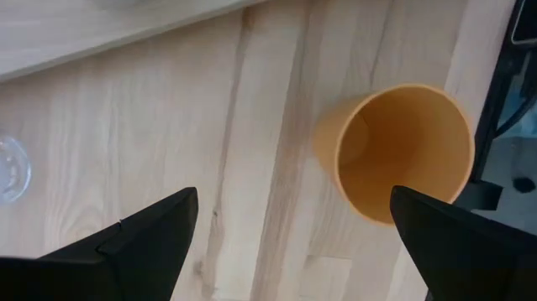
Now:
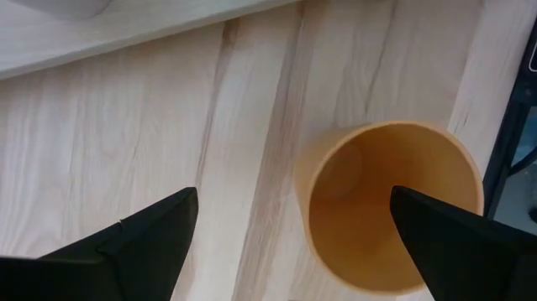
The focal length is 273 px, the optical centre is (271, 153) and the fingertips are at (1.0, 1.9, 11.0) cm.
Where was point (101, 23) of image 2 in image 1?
[139, 12]
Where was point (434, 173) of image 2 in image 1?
[435, 128]
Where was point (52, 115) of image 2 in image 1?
[89, 100]
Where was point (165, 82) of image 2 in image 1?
[191, 67]
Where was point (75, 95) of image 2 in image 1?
[109, 81]
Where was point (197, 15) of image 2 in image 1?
[220, 4]
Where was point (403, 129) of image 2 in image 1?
[408, 92]
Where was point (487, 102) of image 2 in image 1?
[476, 72]
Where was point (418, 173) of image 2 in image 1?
[421, 130]
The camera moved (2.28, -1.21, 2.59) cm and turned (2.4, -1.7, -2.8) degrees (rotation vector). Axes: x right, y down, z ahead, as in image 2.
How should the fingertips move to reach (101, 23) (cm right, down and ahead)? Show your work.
In image 1: (139, 12)
Lens distortion: small
With the camera's turn undone = (139, 12) rotated by (-2.4, 1.7, 2.8) degrees = (158, 22)
Shift in x = 158 − 101 = 57 px
Pixels from centre = 158 − 271 = -113 px
Depth = (focal length × move right − pixels from centre × move ahead) ÷ shift = (273 × 2.28 − (-113) × 2.59) ÷ 57 = (622.44 − (-292.67)) ÷ 57 = 915.11 ÷ 57 = 16.1 cm
Right of the camera ≈ -10.2 cm
Down from the camera ≈ -7.8 cm
Offset = (right, down, depth) − fingertips = (-10.2, -7.8, 16.1) − (1.0, 1.9, 11.0) = (-11.2, -9.7, 5.1) cm
Would the fingertips close on that exact spot? no
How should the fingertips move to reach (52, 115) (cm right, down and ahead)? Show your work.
In image 1: (89, 100)
Lens distortion: small
With the camera's turn undone = (89, 100) rotated by (-2.4, 1.7, 2.8) degrees = (104, 104)
Shift in x = 104 − 52 = 52 px
Pixels from centre = 104 − 271 = -167 px
Depth = (focal length × move right − pixels from centre × move ahead) ÷ shift = (273 × 2.28 − (-167) × 2.59) ÷ 52 = (622.44 − (-432.53)) ÷ 52 = 1054.97 ÷ 52 = 20.3 cm
Right of the camera ≈ -16.5 cm
Down from the camera ≈ -2.9 cm
Offset = (right, down, depth) − fingertips = (-16.5, -2.9, 20.3) − (1.0, 1.9, 11.0) = (-17.5, -4.8, 9.3) cm
Would the fingertips close on that exact spot? no
